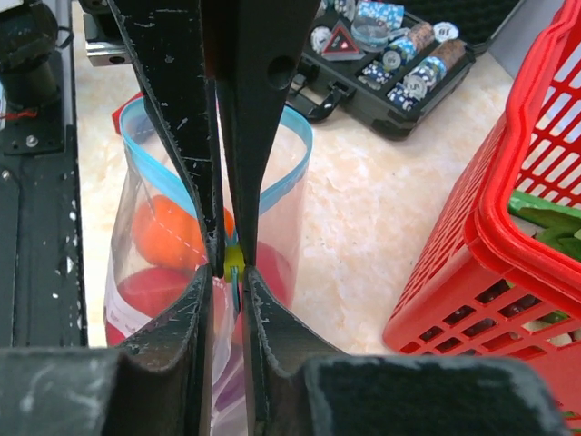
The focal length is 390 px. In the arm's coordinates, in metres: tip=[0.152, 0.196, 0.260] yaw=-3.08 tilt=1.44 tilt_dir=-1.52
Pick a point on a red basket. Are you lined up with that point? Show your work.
Red basket: pixel (549, 124)
Where the gripper would land if lowered vertically: (206, 390)
Offset right in the picture ≈ 0.341 m
Offset up in the picture ≈ 0.239 m
Picture right, in the arm's axes = (cos(yaw), sin(yaw)) = (cos(-3.08), sin(-3.08)) = (-0.998, -0.062)
Picture up, in the arm's axes = (-sin(yaw), cos(yaw)) = (0.062, -0.998)
Move = offset right × picture right + offset up × picture up = 0.341 × (-0.998, -0.062) + 0.239 × (0.062, -0.998) = (-0.326, -0.260) m
Goal = tip + move = (0.152, 0.196) + (-0.326, -0.260) = (-0.174, -0.064) m
Distance to move = √((-0.326)² + (-0.260)²) = 0.417 m
Lined up (within 0.02 m)? 0.417 ≥ 0.02, so no
